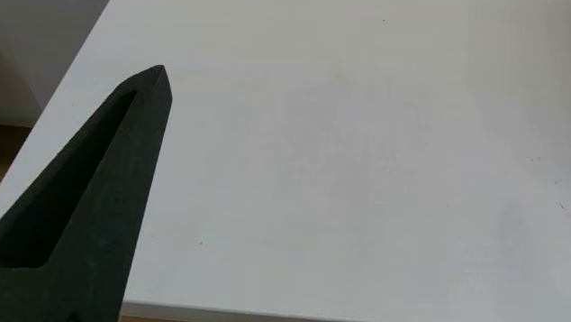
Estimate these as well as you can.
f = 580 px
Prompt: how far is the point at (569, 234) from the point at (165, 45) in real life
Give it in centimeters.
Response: ~29.4 cm.

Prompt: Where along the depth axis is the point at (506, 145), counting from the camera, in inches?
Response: ~14.0 in.

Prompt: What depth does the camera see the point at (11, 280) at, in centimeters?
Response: ~7.7 cm.

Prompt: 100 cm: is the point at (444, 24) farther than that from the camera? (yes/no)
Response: No.

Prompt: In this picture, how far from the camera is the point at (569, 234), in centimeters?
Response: ~31.6 cm.

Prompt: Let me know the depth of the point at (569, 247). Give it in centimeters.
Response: ~31.2 cm.

